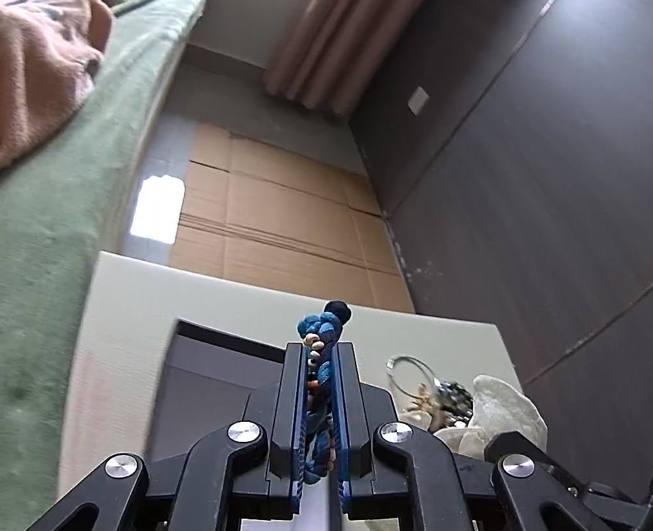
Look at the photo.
the spot at pixel x=188, y=375 depth from viewpoint - 9.6 in
the spot at pixel x=374, y=246 z-depth - 48.7 in
the spot at pixel x=374, y=246 to the spot at pixel x=640, y=367 dist - 33.7 in
camera-to-spot at pixel x=376, y=188 distance - 56.8 in
camera-to-spot at pixel x=255, y=253 distance - 38.6 in
real distance the spot at pixel x=376, y=188 to the spot at pixel x=423, y=285 - 19.0 in
